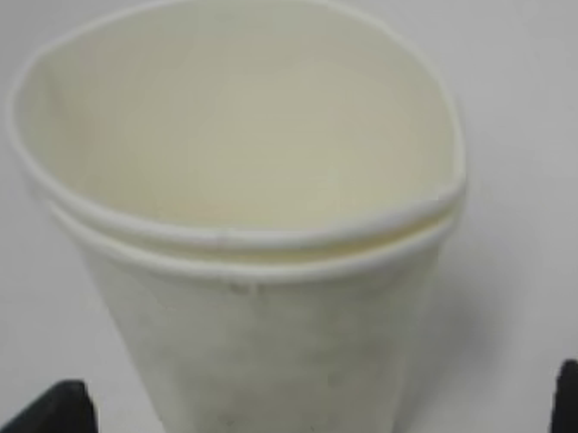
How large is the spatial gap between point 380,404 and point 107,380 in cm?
7.8

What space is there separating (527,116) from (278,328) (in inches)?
6.77

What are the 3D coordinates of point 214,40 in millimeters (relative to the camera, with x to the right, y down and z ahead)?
(-14, -34, 169)

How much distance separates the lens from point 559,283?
223 millimetres

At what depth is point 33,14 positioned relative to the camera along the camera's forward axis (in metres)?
0.35

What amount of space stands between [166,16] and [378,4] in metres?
0.19

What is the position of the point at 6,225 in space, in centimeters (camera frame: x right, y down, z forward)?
(-8.4, 0.3, 25.9)

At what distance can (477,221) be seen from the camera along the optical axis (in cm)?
24.3

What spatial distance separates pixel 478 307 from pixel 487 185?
0.160ft

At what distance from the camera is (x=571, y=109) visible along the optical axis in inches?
10.89

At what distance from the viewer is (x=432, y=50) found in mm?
308

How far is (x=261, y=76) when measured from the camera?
0.571 feet

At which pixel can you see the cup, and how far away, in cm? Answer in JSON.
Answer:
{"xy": [261, 302], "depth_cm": 12.7}

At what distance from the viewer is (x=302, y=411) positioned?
150 mm

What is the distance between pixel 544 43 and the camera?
30.5cm

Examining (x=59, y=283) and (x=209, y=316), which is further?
(x=59, y=283)

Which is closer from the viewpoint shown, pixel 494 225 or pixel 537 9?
pixel 494 225
